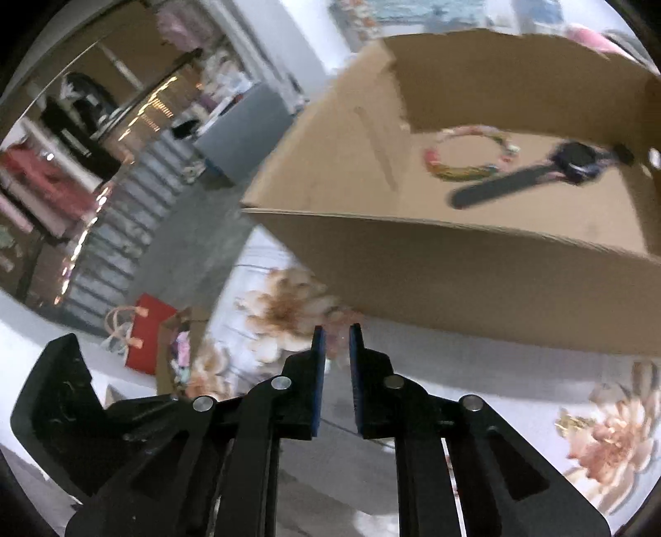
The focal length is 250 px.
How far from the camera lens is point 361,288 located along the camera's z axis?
108 millimetres

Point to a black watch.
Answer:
(574,163)

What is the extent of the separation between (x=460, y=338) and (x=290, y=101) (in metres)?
1.887

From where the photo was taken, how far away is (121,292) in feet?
5.429

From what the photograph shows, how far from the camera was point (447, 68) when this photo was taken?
15.2 centimetres

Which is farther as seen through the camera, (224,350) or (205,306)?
(205,306)

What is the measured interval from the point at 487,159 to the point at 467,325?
149mm

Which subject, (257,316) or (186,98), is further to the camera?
(186,98)

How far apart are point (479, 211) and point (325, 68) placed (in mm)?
1737

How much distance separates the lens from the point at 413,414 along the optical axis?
0.203 ft

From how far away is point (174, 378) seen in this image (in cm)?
86.9

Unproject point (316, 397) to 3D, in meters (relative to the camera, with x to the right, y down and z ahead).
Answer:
(-0.007, 0.041, 0.076)

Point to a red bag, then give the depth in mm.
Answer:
(149, 335), 941 mm

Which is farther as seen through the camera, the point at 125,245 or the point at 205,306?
the point at 125,245

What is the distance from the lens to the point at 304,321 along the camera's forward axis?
182 millimetres

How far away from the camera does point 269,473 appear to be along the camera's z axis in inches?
1.73

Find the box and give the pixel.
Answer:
(454,264)

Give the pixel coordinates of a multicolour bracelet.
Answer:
[467, 155]

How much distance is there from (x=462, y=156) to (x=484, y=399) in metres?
0.187

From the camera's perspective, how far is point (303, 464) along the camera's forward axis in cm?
13.0

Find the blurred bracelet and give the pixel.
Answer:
(431, 160)

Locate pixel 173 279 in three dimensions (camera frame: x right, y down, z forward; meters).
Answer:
(-0.988, 0.046, 1.298)
